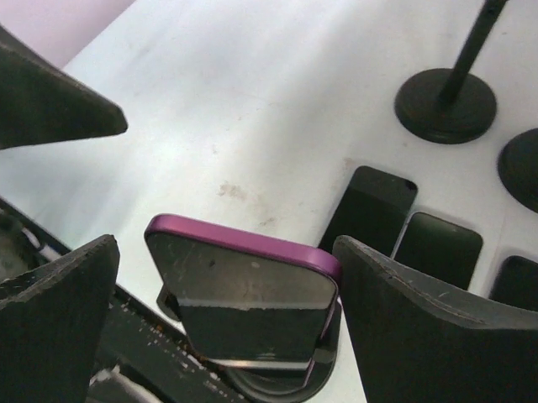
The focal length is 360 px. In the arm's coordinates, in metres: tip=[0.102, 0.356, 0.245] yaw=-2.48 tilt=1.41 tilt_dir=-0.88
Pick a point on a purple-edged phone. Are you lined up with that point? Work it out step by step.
Purple-edged phone: at (250, 283)
Spot straight below the gripper: (224, 245)
Error right in the image ≈ 0.011 m
Error up in the image ≈ -0.016 m
Image right, in the arm's axes = (cos(yaw), sin(yaw)) = (cos(-2.48), sin(-2.48)) = (-0.789, -0.614)
Image up, in the arm's axes = (-sin(yaw), cos(yaw)) = (0.614, -0.789)
Move = error right × image right + error up × image up = 0.011 × (-0.789, -0.614) + (-0.016) × (0.614, -0.789) = (-0.019, 0.006) m
New position = tip + move = (0.102, 0.356) + (-0.019, 0.006) = (0.083, 0.362) m
Length of the move = √((-0.019)² + 0.006²) = 0.01992 m
Lined up (within 0.02 m)? 0.01992 < 0.02, so yes
